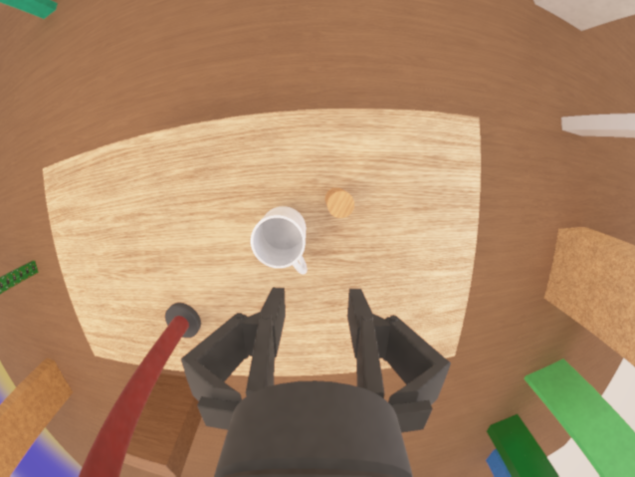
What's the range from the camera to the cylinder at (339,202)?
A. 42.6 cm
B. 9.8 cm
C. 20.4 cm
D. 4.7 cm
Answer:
A. 42.6 cm
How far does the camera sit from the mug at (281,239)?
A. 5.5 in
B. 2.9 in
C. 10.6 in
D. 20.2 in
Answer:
D. 20.2 in
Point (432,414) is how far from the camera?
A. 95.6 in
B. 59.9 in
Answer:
B. 59.9 in
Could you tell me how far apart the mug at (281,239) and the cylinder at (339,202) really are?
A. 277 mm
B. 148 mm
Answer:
B. 148 mm
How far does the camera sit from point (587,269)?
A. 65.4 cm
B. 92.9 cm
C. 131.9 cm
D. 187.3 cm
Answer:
B. 92.9 cm
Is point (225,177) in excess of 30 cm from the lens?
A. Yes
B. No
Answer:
A. Yes
